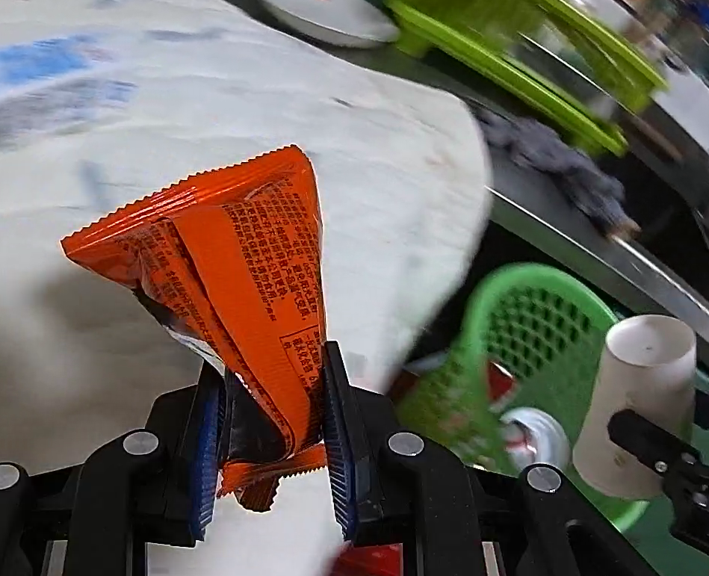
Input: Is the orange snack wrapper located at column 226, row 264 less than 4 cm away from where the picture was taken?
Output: No.
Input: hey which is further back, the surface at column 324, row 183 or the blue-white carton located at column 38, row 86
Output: The surface at column 324, row 183.
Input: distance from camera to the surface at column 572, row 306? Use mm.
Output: About 470 mm.
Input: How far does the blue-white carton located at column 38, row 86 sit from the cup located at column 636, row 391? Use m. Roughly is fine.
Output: About 0.36 m.
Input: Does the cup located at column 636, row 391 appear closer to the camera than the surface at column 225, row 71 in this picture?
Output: Yes.
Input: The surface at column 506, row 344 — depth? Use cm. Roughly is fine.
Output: About 52 cm.
